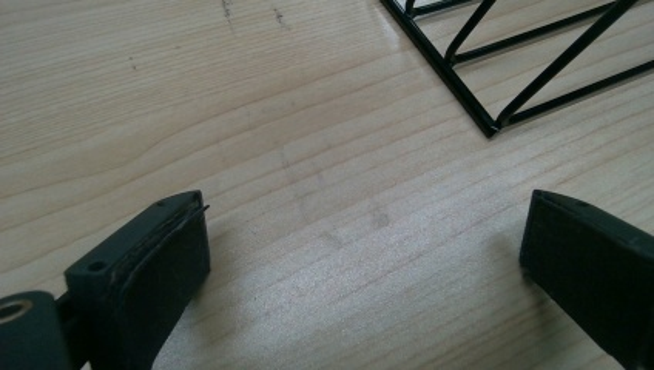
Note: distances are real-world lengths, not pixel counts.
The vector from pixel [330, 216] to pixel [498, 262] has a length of 0.053 m.
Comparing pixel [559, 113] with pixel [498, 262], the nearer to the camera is pixel [498, 262].
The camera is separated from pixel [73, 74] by 0.136 m.
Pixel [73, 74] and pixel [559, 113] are 0.192 m apart.
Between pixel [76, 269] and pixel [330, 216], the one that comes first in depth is pixel [76, 269].
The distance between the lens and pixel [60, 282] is 0.101 m.
